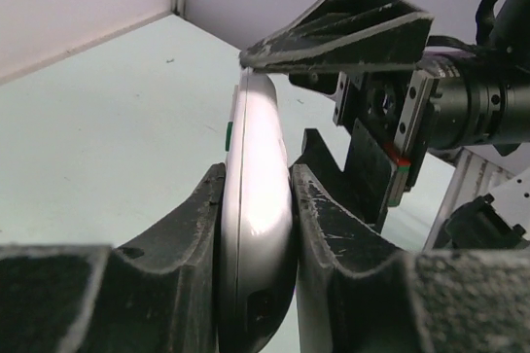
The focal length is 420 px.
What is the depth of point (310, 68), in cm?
16.8
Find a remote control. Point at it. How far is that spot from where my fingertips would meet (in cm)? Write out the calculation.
Where the fingertips would meet: pixel (264, 176), depth ~ 14.9 cm
Remote control: pixel (254, 181), depth ~ 11.0 cm
Ahead = object depth - fingertip depth = 11.0 - 14.9 = -3.9 cm
Right of the fingertips ~ -0.2 cm
Down from the fingertips ~ -0.4 cm
Total distance = sqrt(ahead**2 + right**2 + down**2) = sqrt((-3.9)**2 + (-0.2)**2 + (-0.4)**2) = 3.9 cm
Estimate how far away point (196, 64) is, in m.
0.854
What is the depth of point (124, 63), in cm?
80.5
